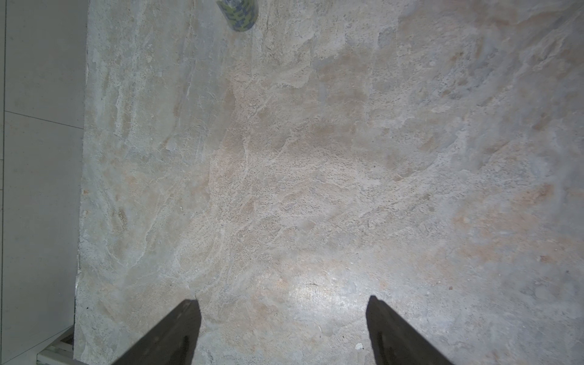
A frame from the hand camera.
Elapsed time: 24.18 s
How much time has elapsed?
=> The elapsed time is 24.18 s.
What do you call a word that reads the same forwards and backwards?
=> A word that reads the same in both directions is called a palindrome.
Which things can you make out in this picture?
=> I can see a stone-like surface, a small patterned object at the top edge, two dark gripper fingers, and grey panels or tiles on the left.
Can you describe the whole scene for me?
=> The camera looks down on a broad, stone-like surface in grey and beige tones, which is mostly bare. A small object is partly cut off at the top edge, and two dark gripper fingers reach in from the bottom. Plain grey panels or tiles run along the left side.
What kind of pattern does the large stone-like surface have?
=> It has a mottled, marble-like pattern with irregular pale veins and patches.
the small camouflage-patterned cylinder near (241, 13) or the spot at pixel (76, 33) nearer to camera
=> the small camouflage-patterned cylinder near (241, 13)
